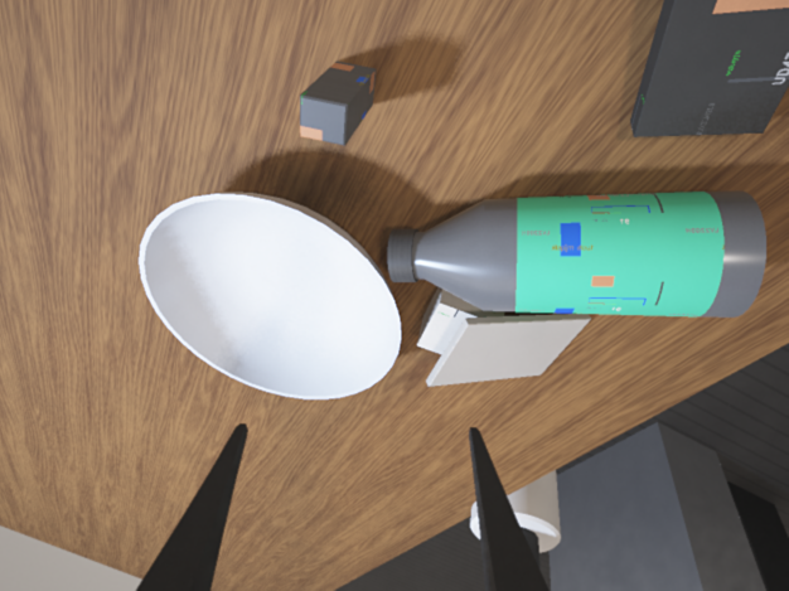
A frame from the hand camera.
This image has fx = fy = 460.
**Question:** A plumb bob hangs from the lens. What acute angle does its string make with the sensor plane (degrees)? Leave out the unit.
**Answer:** 47

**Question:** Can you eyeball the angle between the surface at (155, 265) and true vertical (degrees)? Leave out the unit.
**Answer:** 23

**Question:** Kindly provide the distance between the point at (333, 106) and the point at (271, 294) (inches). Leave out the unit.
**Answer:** 7

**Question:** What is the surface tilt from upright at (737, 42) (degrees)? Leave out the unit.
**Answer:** 78

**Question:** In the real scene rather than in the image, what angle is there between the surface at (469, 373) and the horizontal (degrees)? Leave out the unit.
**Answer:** 29

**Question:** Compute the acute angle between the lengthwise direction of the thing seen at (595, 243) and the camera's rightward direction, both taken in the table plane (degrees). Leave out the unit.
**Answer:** 8

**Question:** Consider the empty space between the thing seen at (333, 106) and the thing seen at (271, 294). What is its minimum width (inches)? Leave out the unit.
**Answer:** 2

